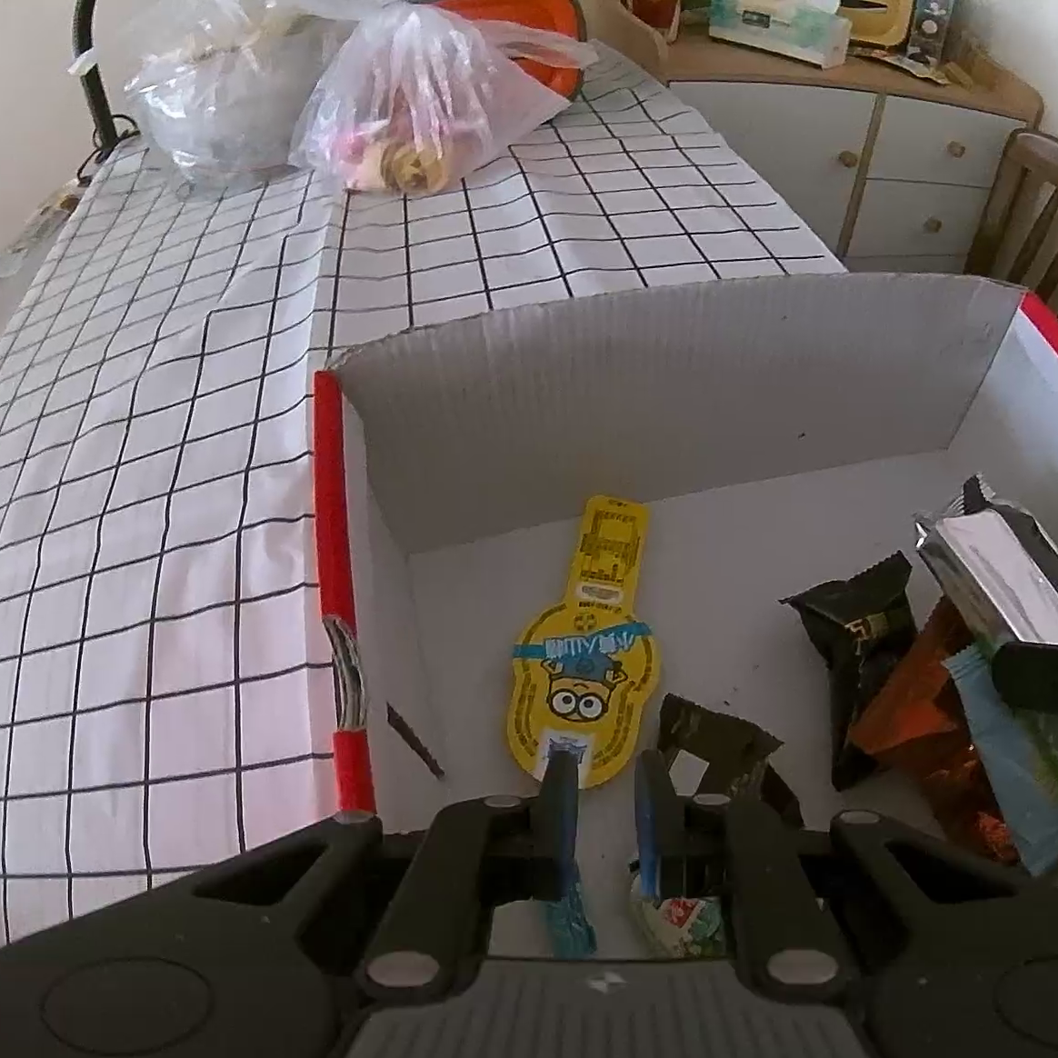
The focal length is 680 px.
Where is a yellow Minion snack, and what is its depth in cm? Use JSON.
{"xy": [583, 662], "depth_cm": 24.4}
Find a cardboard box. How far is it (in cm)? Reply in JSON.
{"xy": [781, 420], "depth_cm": 26.7}
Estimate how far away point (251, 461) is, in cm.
30.5
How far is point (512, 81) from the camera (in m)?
0.376
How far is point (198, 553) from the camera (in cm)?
27.9
